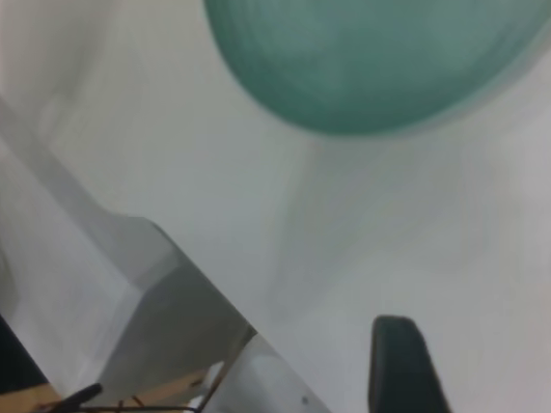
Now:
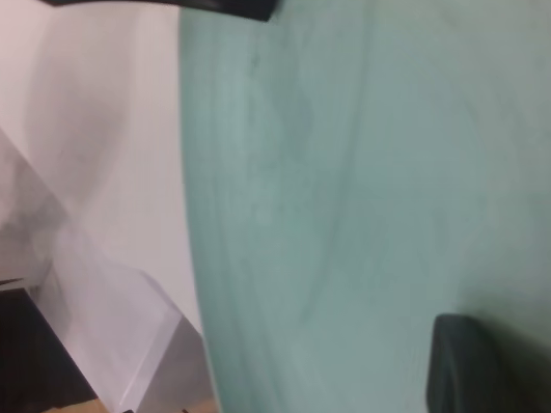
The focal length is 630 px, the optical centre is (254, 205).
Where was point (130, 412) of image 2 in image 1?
[96, 386]
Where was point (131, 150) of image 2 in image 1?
[134, 87]
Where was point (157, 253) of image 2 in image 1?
[162, 197]
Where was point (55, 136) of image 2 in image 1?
[41, 75]
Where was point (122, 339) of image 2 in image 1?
[77, 318]
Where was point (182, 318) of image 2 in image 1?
[144, 294]
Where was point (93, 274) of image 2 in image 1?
[46, 250]
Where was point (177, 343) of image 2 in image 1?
[137, 322]
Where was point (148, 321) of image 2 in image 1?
[107, 298]
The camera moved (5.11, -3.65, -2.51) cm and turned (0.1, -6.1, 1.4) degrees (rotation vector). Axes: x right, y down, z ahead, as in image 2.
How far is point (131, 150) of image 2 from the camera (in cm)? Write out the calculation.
In image 1: (134, 87)
Lens distortion: small
Without the rotation = (134, 87) rotated by (-0.1, 6.1, -1.4) degrees = (200, 92)
Disparity in x = 200 - 131 = 69 px
Pixels from centre = 200 - 254 = -54 px
Depth = (focal length · move right - pixels from centre · move ahead) / disparity = (630 · 5.11 - (-54) · (-2.51)) / 69 = (3219.3 - 135.54) / 69 = 3083.76 / 69 = 44.7 cm
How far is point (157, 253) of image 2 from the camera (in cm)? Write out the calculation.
In image 1: (162, 197)
Lens distortion: small
Without the rotation = (162, 197) rotated by (-0.1, 6.1, -1.4) degrees = (230, 200)
Disparity in x = 230 - 157 = 73 px
Pixels from centre = 230 - 254 = -24 px
Depth = (focal length · move right - pixels from centre · move ahead) / disparity = (630 · 5.11 - (-24) · (-2.51)) / 73 = (3219.3 - 60.24) / 73 = 3159.06 / 73 = 43.3 cm
